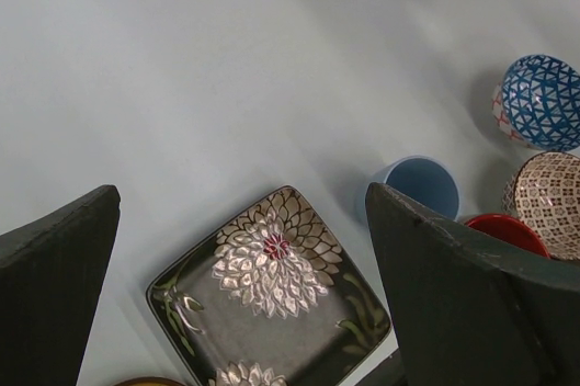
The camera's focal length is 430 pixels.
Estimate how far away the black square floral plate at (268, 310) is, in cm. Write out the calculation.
Physical size: about 19.4 cm
Edge pixels: (190, 370), (348, 258)
Size in pixels = sqrt((348 - 190)^2 + (370 - 258)^2) = 194 px
Depth = focal length * physical size / size in pixels = 430 * 19.4 / 194 = 43.0 cm
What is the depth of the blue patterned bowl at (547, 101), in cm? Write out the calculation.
Physical size: about 10.9 cm
Edge pixels: (547, 56), (547, 149)
Size in pixels = 149 - 56 = 93 px
Depth = focal length * physical size / size in pixels = 430 * 10.9 / 93 = 50.4 cm
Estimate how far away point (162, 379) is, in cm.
41.2
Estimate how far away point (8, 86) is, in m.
0.47
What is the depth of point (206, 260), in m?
0.44
